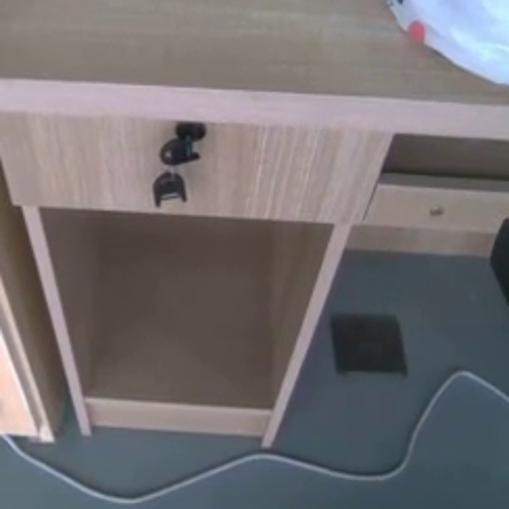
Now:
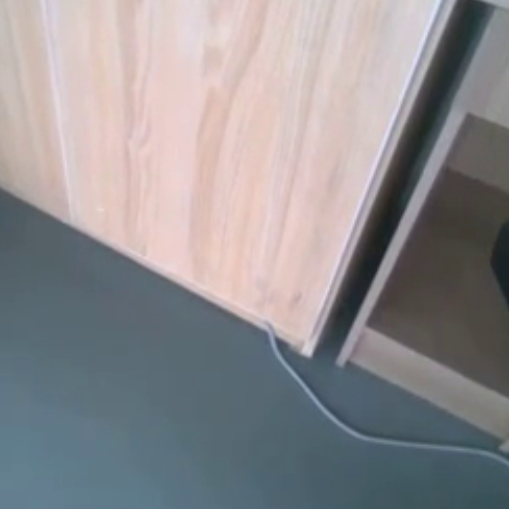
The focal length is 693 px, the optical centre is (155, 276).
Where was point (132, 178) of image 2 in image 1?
out of view
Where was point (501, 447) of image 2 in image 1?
[263, 444]
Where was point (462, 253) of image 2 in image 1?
[163, 274]
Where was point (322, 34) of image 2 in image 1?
out of view
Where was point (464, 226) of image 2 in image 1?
[158, 245]
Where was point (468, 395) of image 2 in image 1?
[213, 417]
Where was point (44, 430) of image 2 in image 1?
out of view
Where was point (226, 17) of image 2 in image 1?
out of view
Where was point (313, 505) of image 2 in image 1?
out of view
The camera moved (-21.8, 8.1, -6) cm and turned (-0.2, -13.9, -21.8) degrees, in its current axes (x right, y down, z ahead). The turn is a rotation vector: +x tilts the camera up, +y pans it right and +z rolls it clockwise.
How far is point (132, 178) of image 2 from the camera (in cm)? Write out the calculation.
In image 1: out of view, so can't triangulate
Depth by eye ~ 89.5 cm
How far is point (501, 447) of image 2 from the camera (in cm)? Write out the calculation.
In image 1: (263, 444)
Lens distortion: small
Without the rotation = (263, 444) rotated by (0.2, 13.9, 21.8) degrees = (365, 514)
Disparity in x = 365 - 501 = -136 px
Pixels from centre = 365 - 155 = 210 px
Depth = (focal length * move right - pixels from centre * move ahead) / disparity = (693 * (-21.8) - 210 * (-6)) / (-136) = (-15107.4 - (-1260)) / (-136) = -13847.4 / (-136) = 101.8 cm
